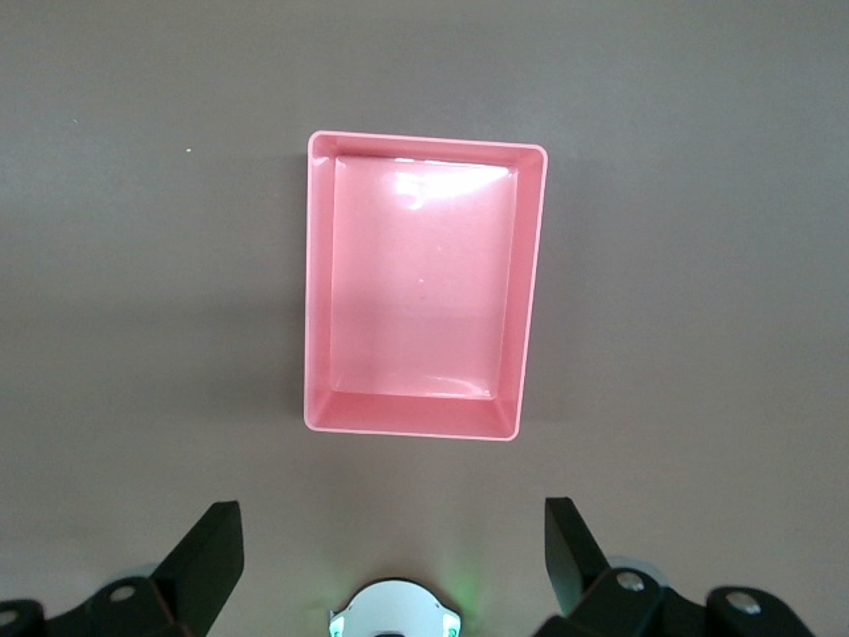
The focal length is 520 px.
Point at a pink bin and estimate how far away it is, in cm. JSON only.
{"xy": [422, 226], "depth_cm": 62.2}
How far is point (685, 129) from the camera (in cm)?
59.8
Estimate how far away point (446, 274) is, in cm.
63.5
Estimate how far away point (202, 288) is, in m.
0.636
